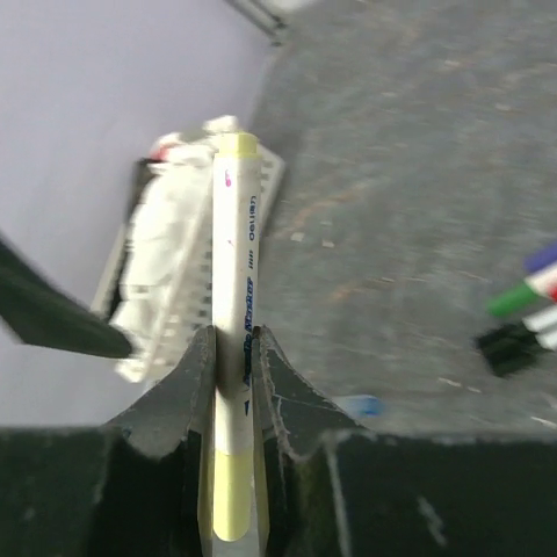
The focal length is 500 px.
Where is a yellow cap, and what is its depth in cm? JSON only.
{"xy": [238, 144], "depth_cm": 14.4}
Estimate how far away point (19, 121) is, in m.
0.60
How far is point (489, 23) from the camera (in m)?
0.41
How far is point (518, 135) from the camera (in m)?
0.35
